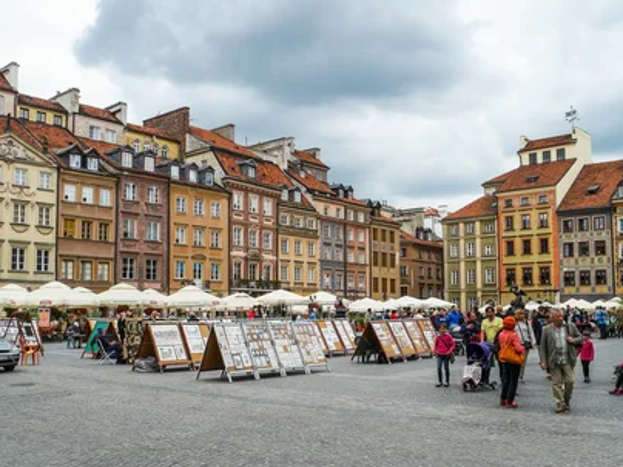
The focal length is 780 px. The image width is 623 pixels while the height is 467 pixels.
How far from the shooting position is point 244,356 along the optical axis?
19.5m

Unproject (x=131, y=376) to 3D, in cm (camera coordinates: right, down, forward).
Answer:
(-466, 372, 2006)

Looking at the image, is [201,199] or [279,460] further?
[201,199]

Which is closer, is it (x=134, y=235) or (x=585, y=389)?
(x=585, y=389)

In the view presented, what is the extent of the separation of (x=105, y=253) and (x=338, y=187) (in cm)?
3129

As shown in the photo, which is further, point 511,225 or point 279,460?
point 511,225

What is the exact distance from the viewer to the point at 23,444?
33.5 ft

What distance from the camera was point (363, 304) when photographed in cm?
4144

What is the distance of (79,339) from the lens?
113 feet

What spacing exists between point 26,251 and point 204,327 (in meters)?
29.9

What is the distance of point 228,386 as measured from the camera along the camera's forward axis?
1770cm

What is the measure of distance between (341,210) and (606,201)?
23936 millimetres

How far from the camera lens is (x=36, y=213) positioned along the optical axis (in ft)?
163

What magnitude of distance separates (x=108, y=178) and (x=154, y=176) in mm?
3921

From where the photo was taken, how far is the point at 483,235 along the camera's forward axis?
78.5 meters

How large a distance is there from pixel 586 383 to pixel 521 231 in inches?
2279

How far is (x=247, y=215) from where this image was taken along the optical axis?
63846 mm

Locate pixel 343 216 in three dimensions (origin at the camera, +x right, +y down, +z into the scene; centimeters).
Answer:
(305, -165, 7570)

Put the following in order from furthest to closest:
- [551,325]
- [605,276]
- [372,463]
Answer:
[605,276] → [551,325] → [372,463]

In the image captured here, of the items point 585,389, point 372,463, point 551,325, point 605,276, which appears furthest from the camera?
point 605,276

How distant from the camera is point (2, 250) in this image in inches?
1885

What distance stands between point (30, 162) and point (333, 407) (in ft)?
133

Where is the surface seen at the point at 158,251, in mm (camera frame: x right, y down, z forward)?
(-11203, 1352, 56482)
